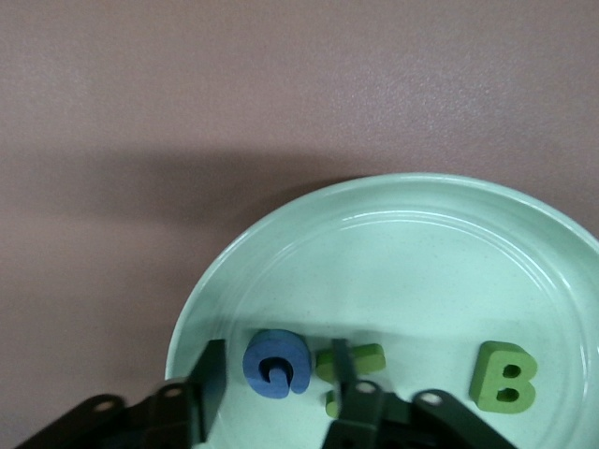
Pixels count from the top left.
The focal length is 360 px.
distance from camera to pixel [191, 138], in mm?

154 mm

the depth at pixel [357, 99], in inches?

5.8 in

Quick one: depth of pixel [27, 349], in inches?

7.1 in

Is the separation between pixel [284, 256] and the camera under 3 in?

nope

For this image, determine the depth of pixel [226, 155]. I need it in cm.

15.5 cm

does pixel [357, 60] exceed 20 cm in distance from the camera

nope

